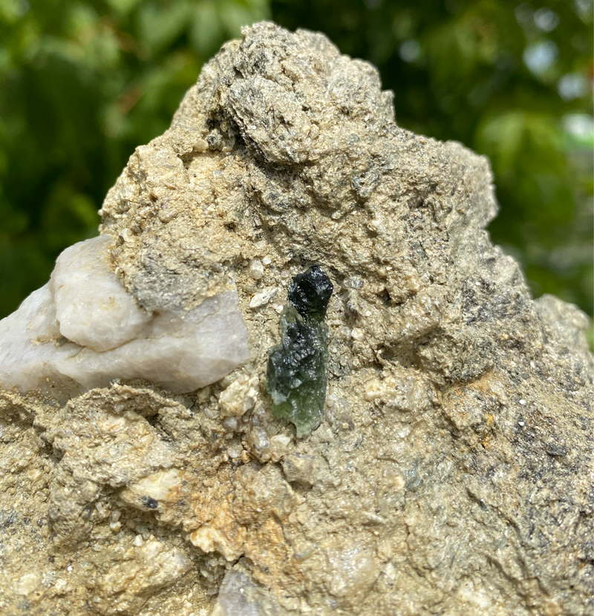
**width of the green crystal near (x=302, y=353)?**
Around 0.3 inches.

**Find the distance between the green crystal near (x=302, y=353) and the camera.**
Around 4.7 inches.

**If I'm looking through this camera, how far away is the white quartz near (x=97, y=299)?**
Around 4.7 inches.

**How far away does the black crystal tip near (x=311, y=293) sit from the point where this was shot?**
Around 4.8 inches.

